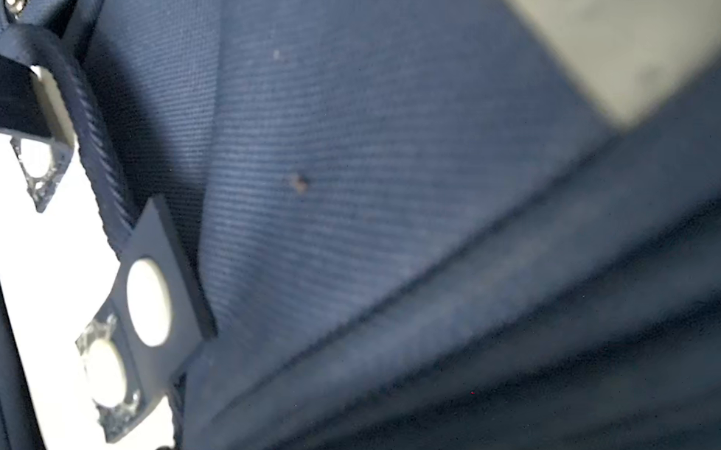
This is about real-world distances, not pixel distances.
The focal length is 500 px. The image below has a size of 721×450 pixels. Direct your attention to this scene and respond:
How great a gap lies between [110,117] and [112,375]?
0.196 feet

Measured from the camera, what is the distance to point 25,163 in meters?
0.120

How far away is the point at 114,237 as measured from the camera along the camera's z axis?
10.1 centimetres

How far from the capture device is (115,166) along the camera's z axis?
103 mm

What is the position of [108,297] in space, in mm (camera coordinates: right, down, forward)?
(-56, 16, 102)

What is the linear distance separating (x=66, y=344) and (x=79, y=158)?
0.045 metres

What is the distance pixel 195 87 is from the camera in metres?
0.096

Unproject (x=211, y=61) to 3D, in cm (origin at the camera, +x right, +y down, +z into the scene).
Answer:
(-2.9, -3.0, 9.2)

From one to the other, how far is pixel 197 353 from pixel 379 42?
2.29 inches

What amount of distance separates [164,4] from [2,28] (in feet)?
0.261

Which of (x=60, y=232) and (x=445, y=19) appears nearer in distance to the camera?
(x=445, y=19)

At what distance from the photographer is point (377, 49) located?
63 millimetres

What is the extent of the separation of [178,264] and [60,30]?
0.090 meters

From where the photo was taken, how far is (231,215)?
0.273 ft

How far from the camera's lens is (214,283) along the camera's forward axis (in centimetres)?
8.7

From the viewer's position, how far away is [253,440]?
7.9 cm

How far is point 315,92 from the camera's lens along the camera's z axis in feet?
0.225

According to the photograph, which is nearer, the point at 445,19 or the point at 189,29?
the point at 445,19

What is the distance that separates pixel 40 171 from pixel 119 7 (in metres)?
0.047

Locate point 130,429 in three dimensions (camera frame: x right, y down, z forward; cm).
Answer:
(-4.9, 4.2, 10.1)
